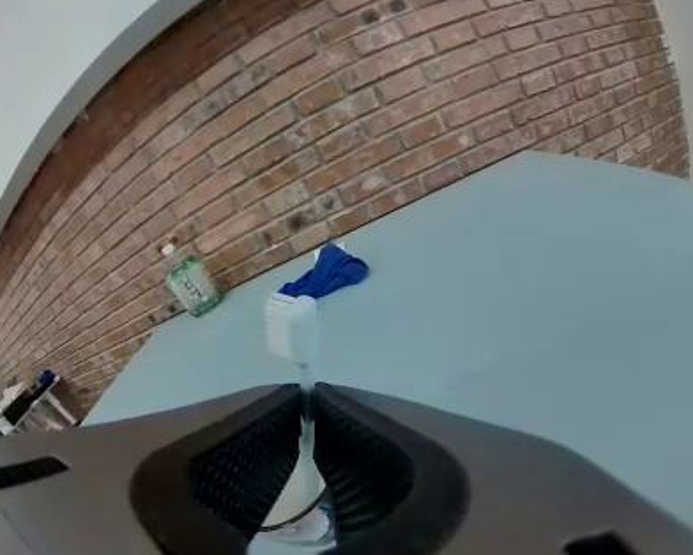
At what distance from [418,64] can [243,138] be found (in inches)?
18.21

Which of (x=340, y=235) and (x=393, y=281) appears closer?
(x=393, y=281)

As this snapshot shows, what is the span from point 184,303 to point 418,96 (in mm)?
794

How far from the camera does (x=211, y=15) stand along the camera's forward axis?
1.353 ft

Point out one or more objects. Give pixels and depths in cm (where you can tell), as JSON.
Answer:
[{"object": "toothbrush", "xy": [290, 326], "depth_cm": 9.9}, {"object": "cup", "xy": [297, 504]}]

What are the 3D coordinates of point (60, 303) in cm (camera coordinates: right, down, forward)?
(-117.7, 14.1, 75.0)

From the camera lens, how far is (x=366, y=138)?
1.946 feet

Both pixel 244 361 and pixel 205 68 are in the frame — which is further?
pixel 205 68

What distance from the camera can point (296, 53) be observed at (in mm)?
487

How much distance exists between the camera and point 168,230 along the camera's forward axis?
65.8 centimetres

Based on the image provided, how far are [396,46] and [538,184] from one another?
436 millimetres

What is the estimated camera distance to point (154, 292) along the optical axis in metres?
0.746

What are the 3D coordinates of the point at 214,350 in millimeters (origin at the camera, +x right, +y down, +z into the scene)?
(-253, 148, 477)

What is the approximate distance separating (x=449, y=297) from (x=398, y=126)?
1.516 feet

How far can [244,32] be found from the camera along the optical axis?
0.448 metres

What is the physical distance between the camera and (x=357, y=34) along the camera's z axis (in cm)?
47.9

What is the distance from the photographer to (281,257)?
2.353 feet

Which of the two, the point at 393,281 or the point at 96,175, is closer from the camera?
the point at 393,281
